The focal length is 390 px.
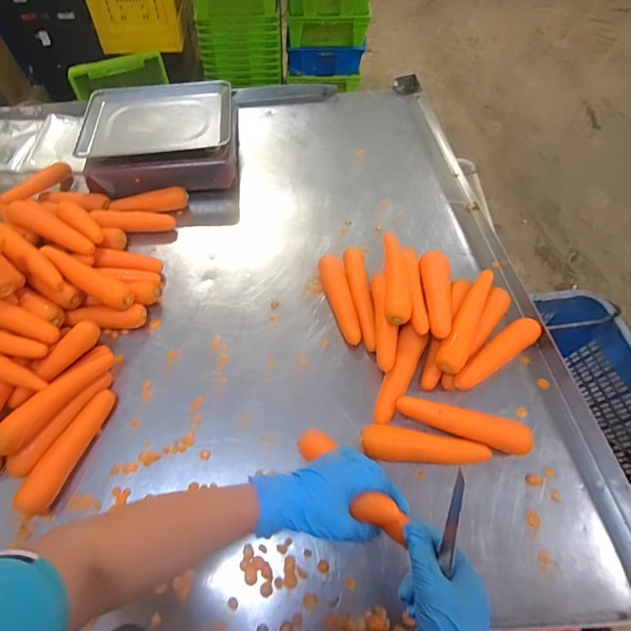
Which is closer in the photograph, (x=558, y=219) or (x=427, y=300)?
(x=427, y=300)

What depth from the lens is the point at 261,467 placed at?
0.581 metres

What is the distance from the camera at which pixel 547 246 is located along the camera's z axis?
179.3 centimetres

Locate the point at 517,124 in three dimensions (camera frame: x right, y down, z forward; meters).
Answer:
(1.118, -1.081, 2.236)

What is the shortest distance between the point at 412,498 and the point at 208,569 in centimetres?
28.5

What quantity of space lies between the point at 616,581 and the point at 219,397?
535 mm

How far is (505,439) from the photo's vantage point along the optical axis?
58.2cm

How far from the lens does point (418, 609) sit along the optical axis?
394 mm

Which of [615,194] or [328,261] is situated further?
[615,194]

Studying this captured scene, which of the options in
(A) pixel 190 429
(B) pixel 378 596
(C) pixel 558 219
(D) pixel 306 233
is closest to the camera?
(B) pixel 378 596

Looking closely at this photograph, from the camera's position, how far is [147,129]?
759 millimetres

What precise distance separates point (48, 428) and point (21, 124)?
857mm

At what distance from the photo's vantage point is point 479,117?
2253 millimetres

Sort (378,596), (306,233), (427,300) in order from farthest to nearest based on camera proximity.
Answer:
(306,233), (427,300), (378,596)

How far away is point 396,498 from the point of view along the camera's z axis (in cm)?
47.2

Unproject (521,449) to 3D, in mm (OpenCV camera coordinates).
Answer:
(266, 172, 582)

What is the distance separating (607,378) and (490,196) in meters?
1.098

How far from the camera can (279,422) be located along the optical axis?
2.020 ft

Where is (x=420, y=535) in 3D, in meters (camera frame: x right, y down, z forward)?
(0.099, 0.214, 0.433)

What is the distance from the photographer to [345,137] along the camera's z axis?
93.2 centimetres

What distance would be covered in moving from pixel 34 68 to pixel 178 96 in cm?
150.0

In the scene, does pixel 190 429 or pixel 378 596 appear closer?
pixel 378 596

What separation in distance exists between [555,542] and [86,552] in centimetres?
54.0
